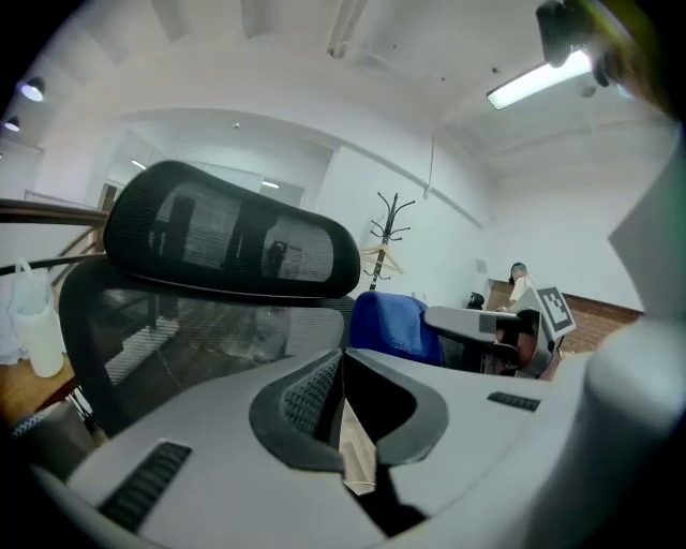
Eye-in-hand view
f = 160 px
From the camera's point of view, which is nearer: the headrest at (232, 237) or the spot at pixel (317, 316)?

headrest at (232, 237)

Of the spot at pixel (448, 245) and the cloth at (392, 321), which is a longer way from the camera?

spot at pixel (448, 245)

If you measured from the camera, would the spot at pixel (483, 231) or the spot at pixel (354, 136) be closer?

spot at pixel (354, 136)

Could you estimate how far the spot at pixel (442, 182) is from the camera, in feet?

5.2

Tell me the distance from the viewpoint to the spot at pixel (447, 211). I need it in feet.

5.6

